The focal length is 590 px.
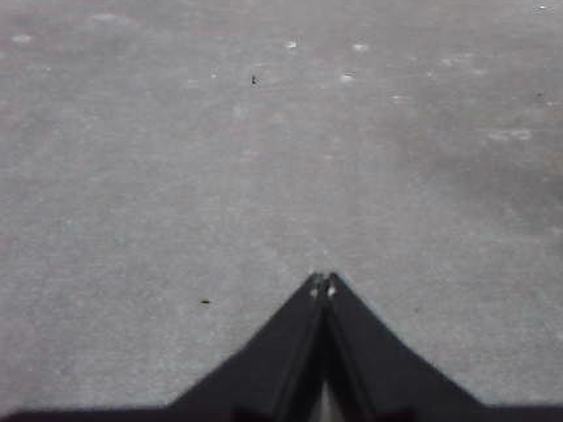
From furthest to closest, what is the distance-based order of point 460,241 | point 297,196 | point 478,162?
point 478,162 → point 297,196 → point 460,241

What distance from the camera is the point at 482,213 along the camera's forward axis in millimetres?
344

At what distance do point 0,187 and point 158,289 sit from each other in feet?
0.436

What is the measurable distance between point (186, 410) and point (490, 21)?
24.52 inches

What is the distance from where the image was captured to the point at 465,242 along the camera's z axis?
0.324 metres

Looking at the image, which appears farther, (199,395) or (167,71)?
(167,71)

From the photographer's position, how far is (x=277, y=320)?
0.351ft

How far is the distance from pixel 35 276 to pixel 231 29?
1.121 ft

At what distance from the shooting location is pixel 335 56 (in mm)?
519

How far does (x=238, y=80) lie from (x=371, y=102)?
110 millimetres

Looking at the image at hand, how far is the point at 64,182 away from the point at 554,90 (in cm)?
38.0

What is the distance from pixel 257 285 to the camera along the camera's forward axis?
297mm

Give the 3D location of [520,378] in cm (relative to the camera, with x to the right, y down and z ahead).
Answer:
(10.3, 7.2, 25.5)

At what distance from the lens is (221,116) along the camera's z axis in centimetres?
43.1

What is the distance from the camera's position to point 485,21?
59.7 cm

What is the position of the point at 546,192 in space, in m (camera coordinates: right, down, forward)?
(0.166, -0.011, 0.362)

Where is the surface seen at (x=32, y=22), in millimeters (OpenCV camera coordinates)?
(-233, -177, 567)

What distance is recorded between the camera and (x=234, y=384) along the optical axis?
0.282 feet

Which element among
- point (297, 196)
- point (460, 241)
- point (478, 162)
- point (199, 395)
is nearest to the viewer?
point (199, 395)

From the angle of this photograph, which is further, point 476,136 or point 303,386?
point 476,136

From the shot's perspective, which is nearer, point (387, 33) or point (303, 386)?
point (303, 386)

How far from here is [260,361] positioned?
0.093 m

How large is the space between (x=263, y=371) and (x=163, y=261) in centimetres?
22.8
